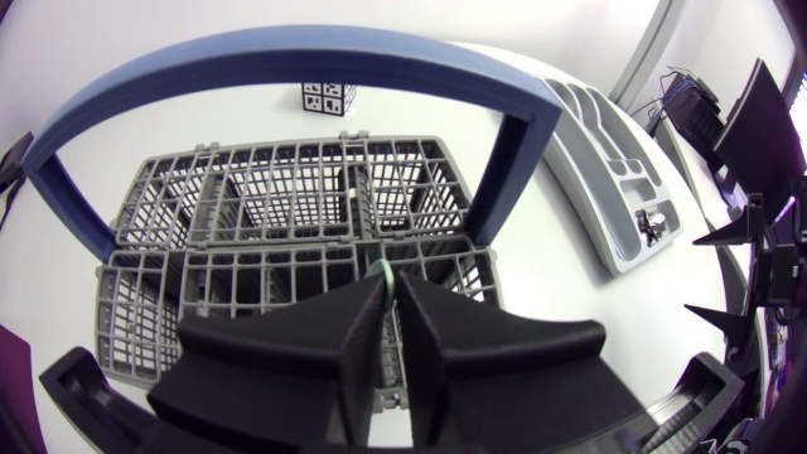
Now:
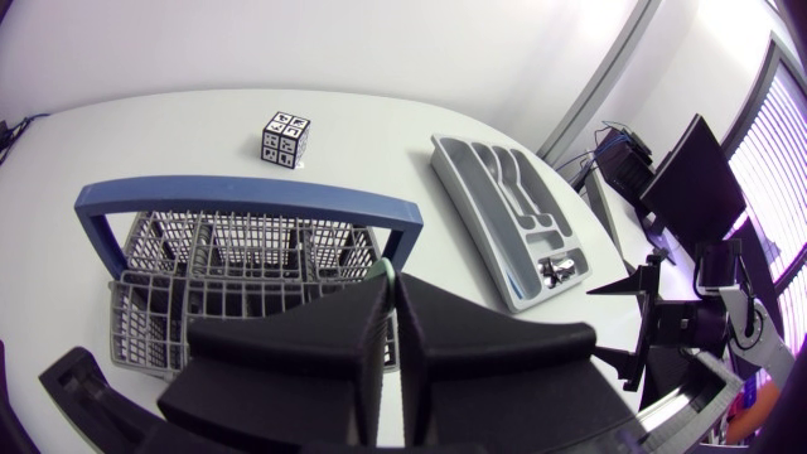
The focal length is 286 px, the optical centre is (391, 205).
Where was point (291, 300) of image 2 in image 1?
[337, 271]
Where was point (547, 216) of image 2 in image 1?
[636, 162]
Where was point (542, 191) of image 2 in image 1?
[625, 134]
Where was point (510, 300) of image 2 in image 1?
[611, 261]
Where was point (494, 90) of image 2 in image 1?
[556, 30]
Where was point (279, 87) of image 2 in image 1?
hidden
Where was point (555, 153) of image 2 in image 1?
[626, 99]
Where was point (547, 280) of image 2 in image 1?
[644, 237]
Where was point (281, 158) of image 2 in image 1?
[327, 105]
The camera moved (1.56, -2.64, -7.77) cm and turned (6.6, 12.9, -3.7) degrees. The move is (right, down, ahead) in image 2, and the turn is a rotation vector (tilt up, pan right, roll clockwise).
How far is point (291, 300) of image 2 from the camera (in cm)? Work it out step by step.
Same point in image 1: (337, 271)
Lens distortion: too large to triangulate
Depth ~ 19.2 cm
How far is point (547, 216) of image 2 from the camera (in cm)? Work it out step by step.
Same point in image 1: (636, 162)
Lens distortion: too large to triangulate
Depth ~ 52.9 cm
